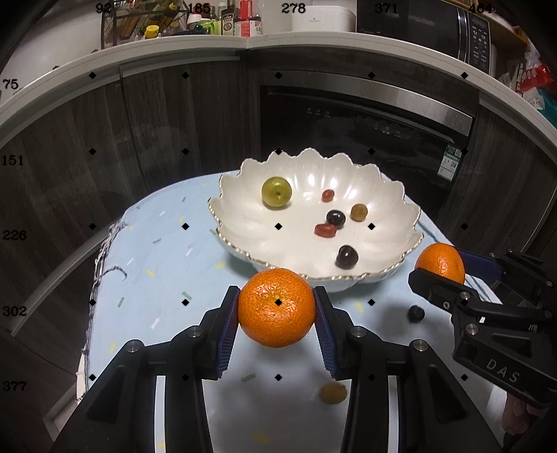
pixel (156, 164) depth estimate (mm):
449
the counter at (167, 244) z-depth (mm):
292
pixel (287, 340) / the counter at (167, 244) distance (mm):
259
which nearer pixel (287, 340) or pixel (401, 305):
pixel (287, 340)
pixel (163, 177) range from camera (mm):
484
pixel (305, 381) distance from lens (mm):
166
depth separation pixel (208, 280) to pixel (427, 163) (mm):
149
